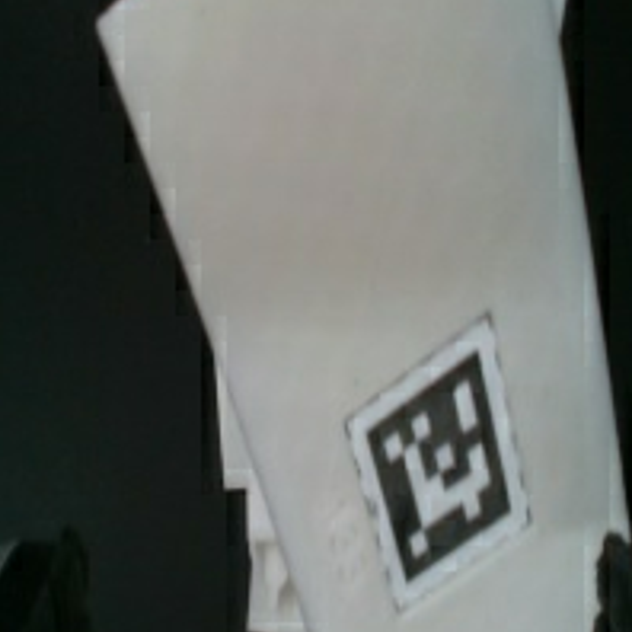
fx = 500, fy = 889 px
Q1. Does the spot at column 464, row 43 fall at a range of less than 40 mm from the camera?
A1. No.

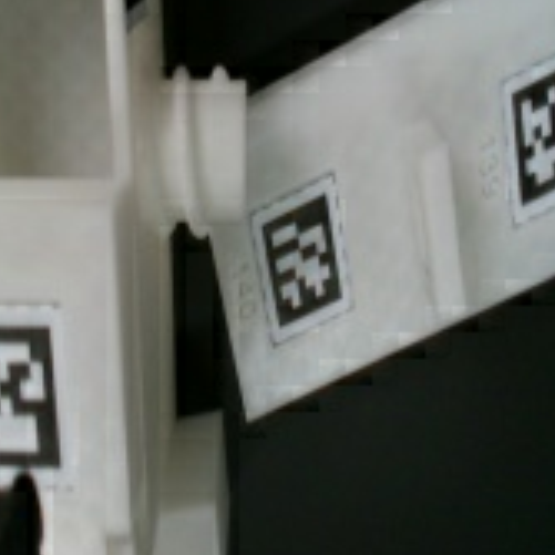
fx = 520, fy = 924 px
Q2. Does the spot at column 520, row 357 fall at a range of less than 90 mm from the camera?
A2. No.

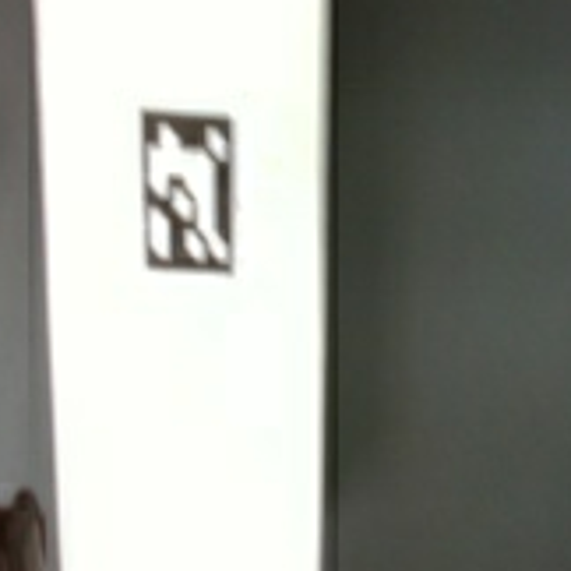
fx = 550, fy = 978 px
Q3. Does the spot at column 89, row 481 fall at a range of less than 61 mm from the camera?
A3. No.

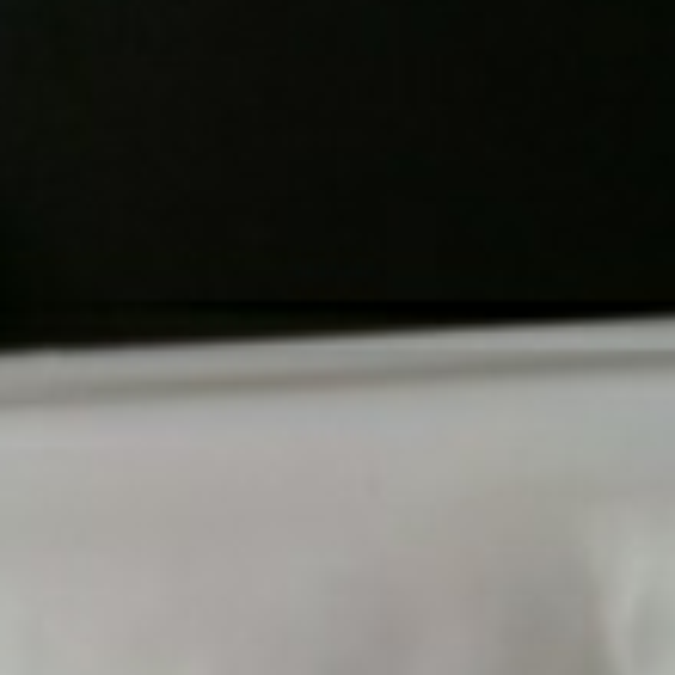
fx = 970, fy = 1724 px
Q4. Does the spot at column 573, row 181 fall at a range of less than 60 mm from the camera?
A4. No.

